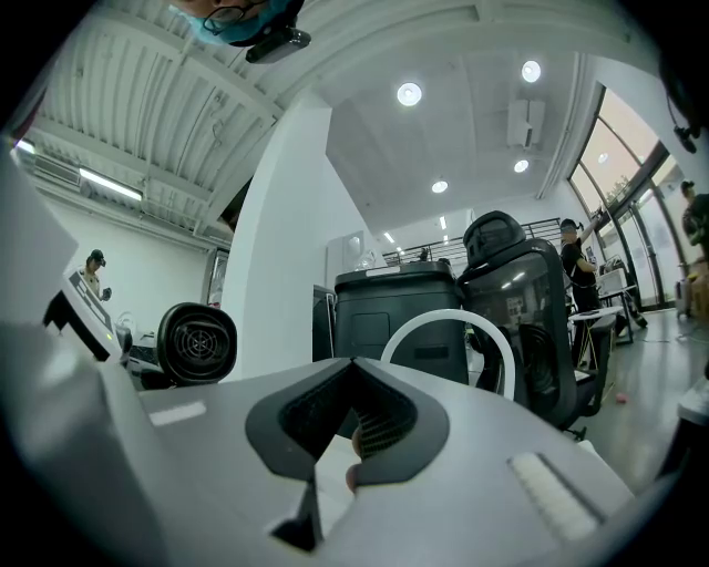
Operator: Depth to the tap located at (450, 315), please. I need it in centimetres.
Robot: 22.5 centimetres.
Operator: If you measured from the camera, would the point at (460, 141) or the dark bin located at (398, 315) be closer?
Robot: The dark bin located at (398, 315).
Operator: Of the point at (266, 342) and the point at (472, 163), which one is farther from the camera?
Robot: The point at (472, 163).
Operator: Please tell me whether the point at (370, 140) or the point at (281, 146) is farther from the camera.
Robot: The point at (370, 140).
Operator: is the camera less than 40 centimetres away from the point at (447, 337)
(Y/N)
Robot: N.
